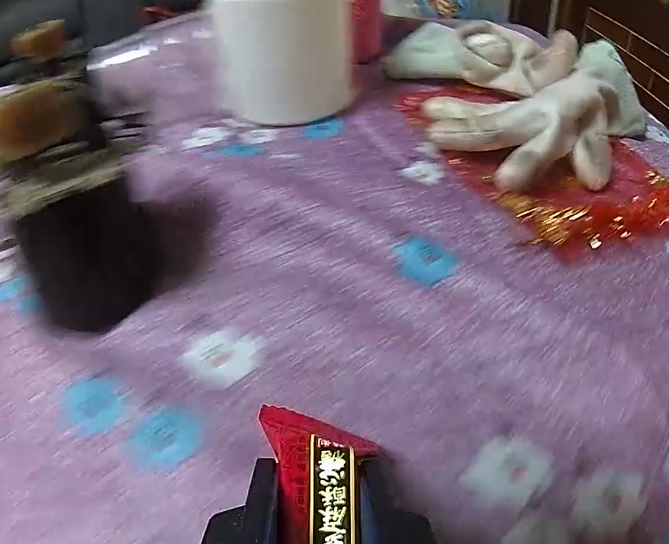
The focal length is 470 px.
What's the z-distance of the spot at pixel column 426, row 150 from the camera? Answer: 25.1 cm or so.
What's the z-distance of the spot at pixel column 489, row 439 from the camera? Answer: 13.6 cm or so.
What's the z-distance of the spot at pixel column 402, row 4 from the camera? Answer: 92.2 cm or so.
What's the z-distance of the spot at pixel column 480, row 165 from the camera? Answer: 23.3 cm or so.
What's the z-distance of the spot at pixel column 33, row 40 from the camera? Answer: 23.6 cm or so.
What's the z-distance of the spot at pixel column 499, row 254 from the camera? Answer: 18.4 cm or so.
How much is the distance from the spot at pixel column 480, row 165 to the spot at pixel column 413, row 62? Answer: About 11.1 cm apart.
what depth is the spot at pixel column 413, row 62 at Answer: It's roughly 29.7 cm from the lens.
